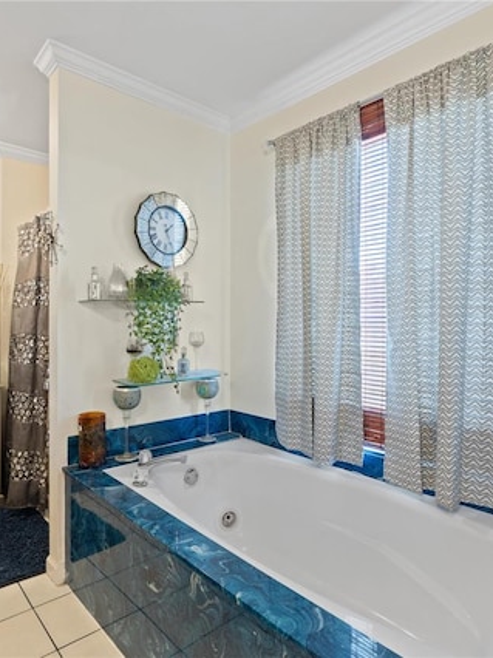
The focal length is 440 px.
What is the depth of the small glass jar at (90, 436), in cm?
217.8
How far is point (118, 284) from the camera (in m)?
2.301
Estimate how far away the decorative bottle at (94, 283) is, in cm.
222.5
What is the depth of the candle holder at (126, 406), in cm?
227.5
